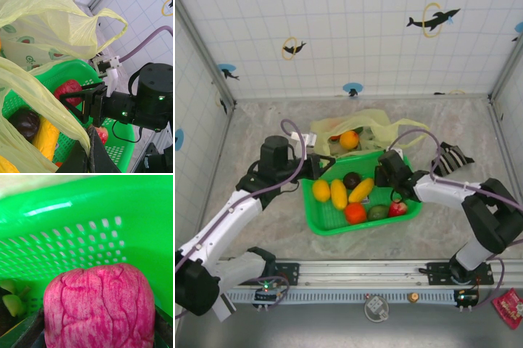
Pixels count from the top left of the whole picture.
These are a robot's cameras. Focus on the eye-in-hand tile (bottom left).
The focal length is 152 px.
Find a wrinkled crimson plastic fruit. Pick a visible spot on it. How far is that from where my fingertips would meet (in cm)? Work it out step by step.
Where the fingertips would meet: pixel (99, 311), depth ≈ 9.5 cm
Wrinkled crimson plastic fruit: pixel (99, 298), depth ≈ 6.6 cm
Ahead = object depth − fingertip depth = 6.6 − 9.5 = -2.9 cm
Right of the fingertips ≈ -0.1 cm
Down from the fingertips ≈ -1.6 cm
Distance = √(ahead² + right² + down²) = √((-2.9)² + (-0.1)² + (-1.6)²) = 3.3 cm
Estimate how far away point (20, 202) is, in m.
0.075
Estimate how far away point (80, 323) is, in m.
0.063
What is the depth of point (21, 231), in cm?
8.7
